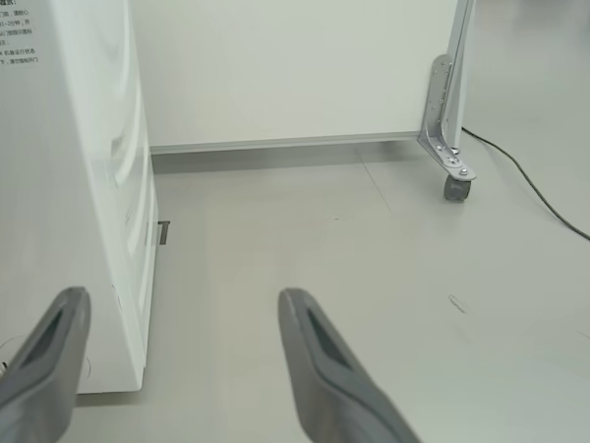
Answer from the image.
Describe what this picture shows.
A gripper's two grey fingers point toward a pale floor, with a white appliance-like object with printed text on the left, a white panel on a wheeled stand behind, and a dark cable on the right.

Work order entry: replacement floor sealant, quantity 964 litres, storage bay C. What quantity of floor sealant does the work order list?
The work order lists 964 litres of floor sealant.

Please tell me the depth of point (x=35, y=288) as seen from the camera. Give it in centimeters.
45.1 cm

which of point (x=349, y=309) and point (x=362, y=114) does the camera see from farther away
point (x=362, y=114)

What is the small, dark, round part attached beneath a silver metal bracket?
It is a caster wheel.

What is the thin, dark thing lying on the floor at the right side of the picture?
It is a dark cable.

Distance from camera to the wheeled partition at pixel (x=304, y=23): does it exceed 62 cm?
yep

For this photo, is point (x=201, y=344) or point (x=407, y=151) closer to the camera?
point (x=201, y=344)

